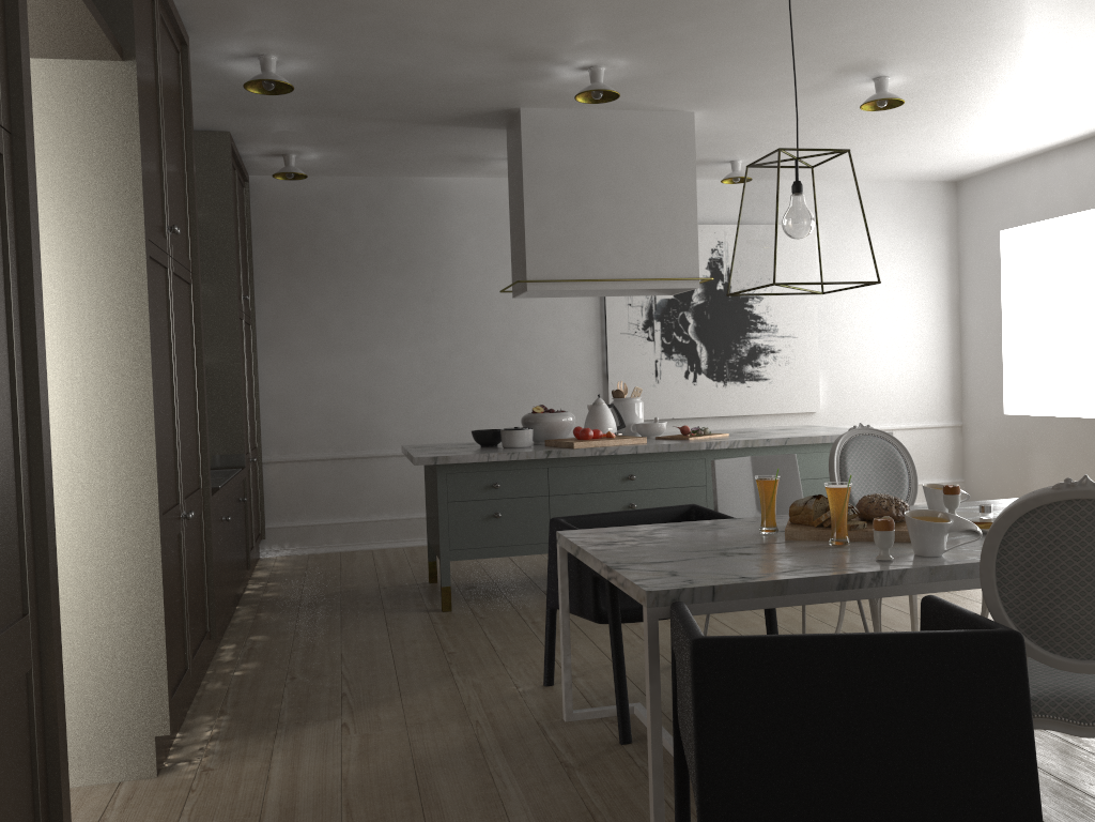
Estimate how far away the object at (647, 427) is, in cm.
491.4
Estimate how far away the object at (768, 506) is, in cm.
271.7
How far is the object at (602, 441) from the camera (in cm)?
456.2
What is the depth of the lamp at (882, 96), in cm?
438.1
